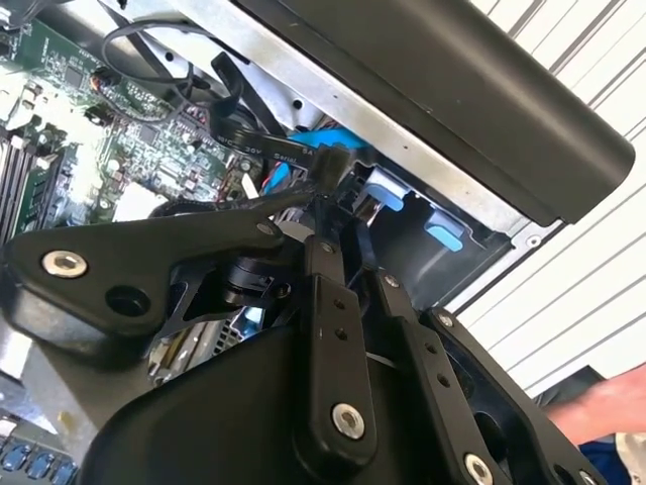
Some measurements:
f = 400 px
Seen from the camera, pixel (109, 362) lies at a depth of 0.069 m.
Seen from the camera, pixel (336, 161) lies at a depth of 0.114 m.
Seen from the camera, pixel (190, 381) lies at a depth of 0.070 m.
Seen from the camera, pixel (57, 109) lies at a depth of 0.291 m.
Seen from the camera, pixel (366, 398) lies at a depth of 0.074 m.
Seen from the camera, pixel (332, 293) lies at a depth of 0.100 m.
